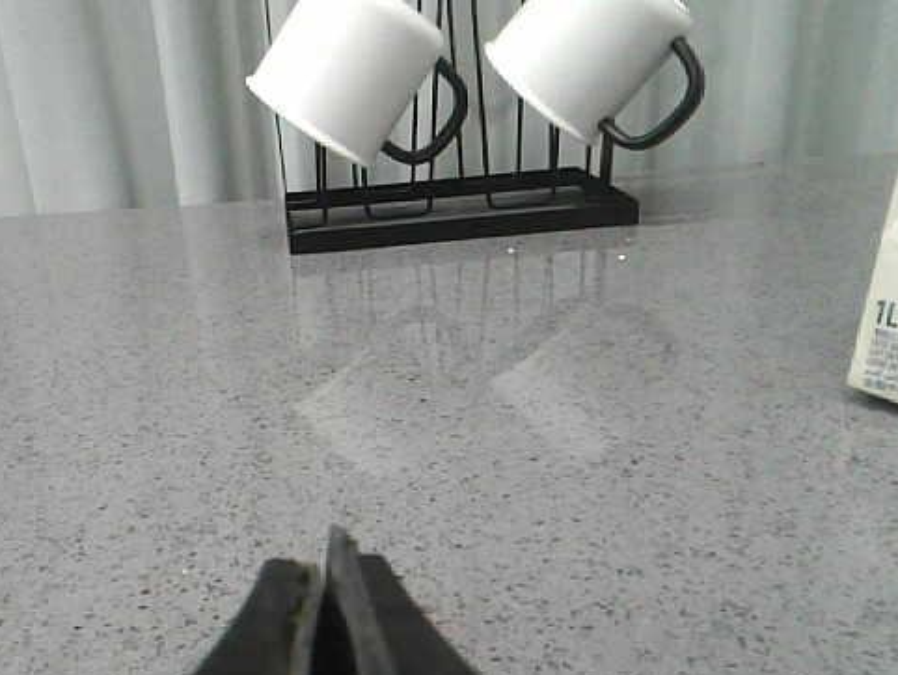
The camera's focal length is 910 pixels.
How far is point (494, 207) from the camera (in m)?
0.637
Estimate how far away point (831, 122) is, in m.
0.771
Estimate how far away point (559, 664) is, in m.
0.224
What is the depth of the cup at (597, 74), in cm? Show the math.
True size: about 11.4 cm
Edges: (502, 74), (703, 74)
Apparent size = 703 - 502 = 201 px
Depth = focal length * true size / apparent size = 910 * 11.4 / 201 = 51.6 cm
